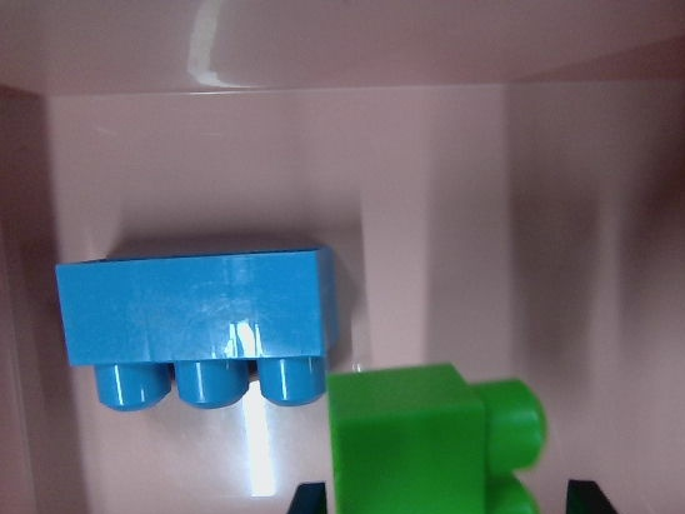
(1) The green block at (429, 444) stays where it is. Does the blue block at (206, 315) need to be moved left or right to reach it?
Options: left | right
Solution: right
(2) The blue block at (206, 315) won't move. To reach it, does the green block at (429, 444) go up or down in the image?
Options: down | up
Solution: up
(3) With respect to the camera, is the green block at (429, 444) moved farther or closer when it's brought to the blue block at (206, 315)?
Options: farther | closer
Solution: farther
